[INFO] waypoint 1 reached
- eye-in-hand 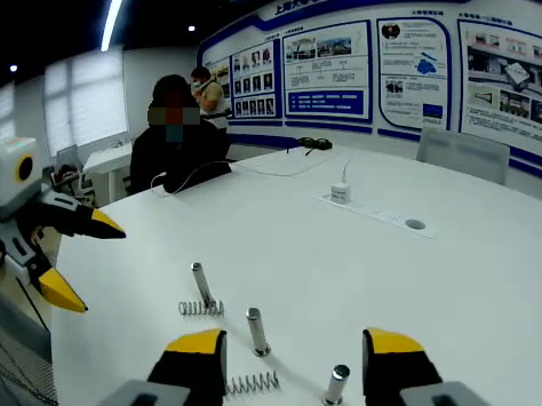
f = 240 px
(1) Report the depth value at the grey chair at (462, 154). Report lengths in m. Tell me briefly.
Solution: Maybe 0.745 m.
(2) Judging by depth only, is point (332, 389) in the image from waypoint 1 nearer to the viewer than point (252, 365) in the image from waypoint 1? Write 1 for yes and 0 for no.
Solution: 1
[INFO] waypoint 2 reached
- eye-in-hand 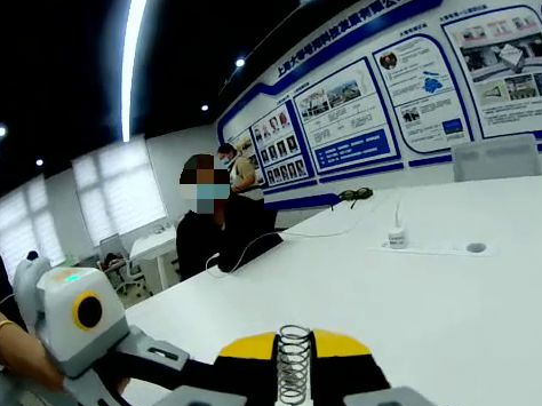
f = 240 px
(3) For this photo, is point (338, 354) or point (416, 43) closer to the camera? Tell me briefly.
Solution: Looks like point (338, 354).
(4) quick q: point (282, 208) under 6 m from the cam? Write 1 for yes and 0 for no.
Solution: 1
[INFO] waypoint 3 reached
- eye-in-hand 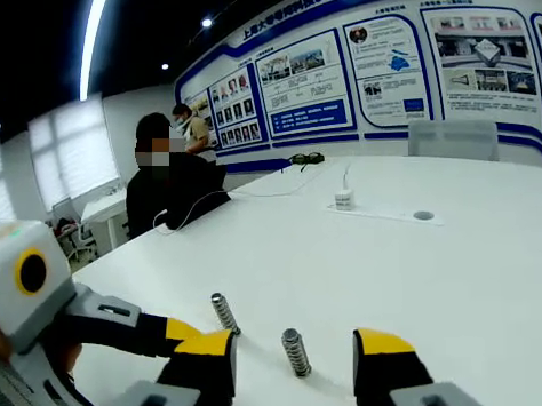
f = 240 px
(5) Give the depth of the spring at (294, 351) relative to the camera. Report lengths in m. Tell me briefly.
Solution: Close to 0.161 m.
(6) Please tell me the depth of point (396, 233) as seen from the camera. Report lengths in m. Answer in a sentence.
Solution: It's roughly 0.358 m from the lens.
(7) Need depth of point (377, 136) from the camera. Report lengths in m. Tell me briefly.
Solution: Roughly 2.046 m.
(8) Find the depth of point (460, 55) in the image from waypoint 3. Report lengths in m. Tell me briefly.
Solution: 1.175 m, roughly.
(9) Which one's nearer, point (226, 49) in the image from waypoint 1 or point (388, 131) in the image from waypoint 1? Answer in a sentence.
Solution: That's point (388, 131) in the image from waypoint 1.
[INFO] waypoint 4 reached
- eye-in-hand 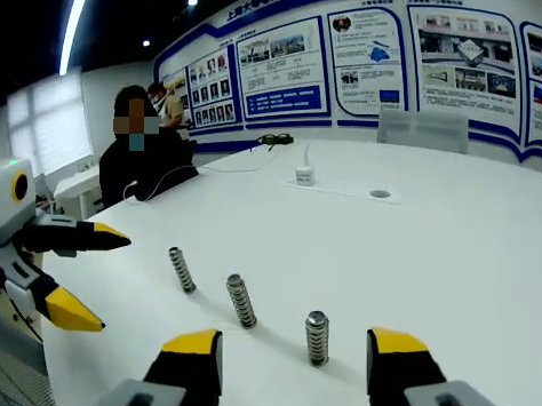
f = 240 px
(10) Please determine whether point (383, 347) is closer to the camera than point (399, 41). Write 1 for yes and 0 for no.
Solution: 1
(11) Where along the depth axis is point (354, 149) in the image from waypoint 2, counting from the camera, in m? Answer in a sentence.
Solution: That's 2.472 m.
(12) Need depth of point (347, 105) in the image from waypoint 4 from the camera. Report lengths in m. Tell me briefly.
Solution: 2.071 m or so.
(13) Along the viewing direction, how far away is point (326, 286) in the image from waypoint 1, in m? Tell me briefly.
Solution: About 0.276 m.
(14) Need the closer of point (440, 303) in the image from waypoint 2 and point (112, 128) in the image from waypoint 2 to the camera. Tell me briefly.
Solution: point (440, 303) in the image from waypoint 2
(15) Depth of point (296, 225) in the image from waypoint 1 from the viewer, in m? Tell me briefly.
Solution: Roughly 0.426 m from the viewpoint.
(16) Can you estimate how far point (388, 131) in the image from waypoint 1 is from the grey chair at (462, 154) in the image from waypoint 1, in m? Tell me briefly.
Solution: About 1.372 m.
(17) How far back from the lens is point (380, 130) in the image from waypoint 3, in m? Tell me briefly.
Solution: 2.007 m, roughly.
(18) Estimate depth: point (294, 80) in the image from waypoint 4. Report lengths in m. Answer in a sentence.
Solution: Its depth is about 2.302 m.
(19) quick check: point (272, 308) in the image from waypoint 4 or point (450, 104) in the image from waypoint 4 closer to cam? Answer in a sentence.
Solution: Point (272, 308) in the image from waypoint 4 is closer.
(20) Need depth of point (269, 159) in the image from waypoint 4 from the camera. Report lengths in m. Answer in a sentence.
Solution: I'd say 0.843 m.
